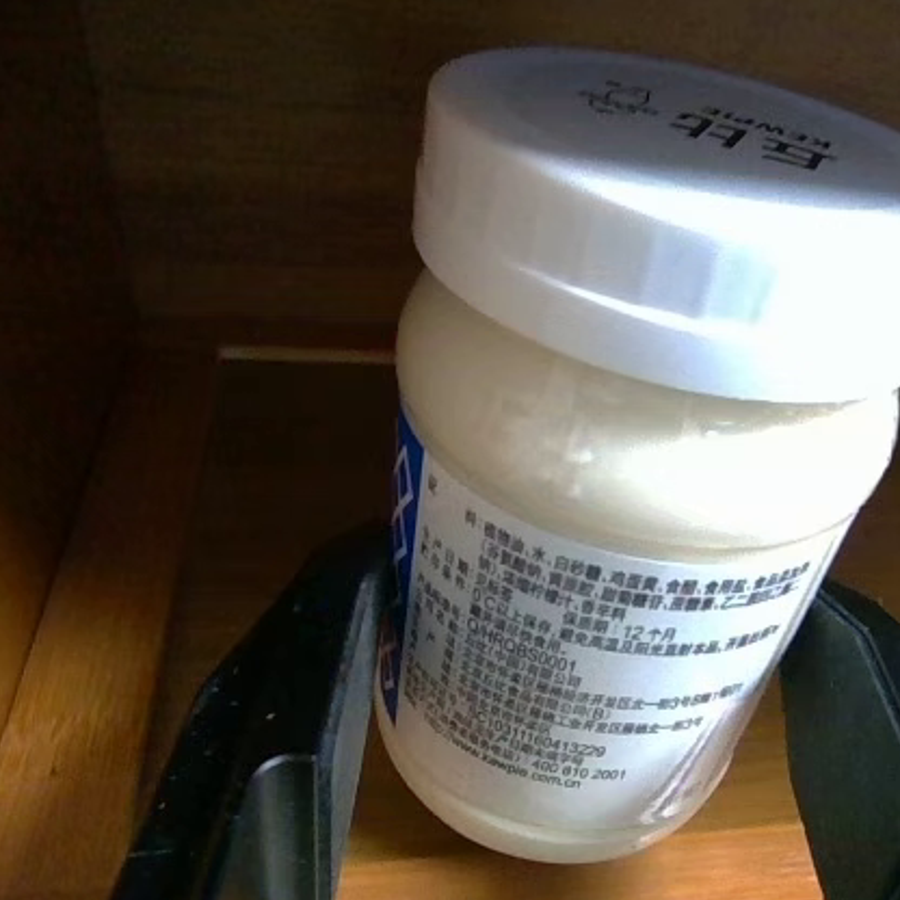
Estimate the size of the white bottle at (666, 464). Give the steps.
Physical size ≈ 9.3 cm
Edge pixels: (610, 856), (722, 74)
Size in the image = √((722 - 610)² + (856 - 74)²) = 790 px
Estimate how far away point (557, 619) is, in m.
0.082
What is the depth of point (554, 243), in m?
0.064
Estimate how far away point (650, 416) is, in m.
0.071
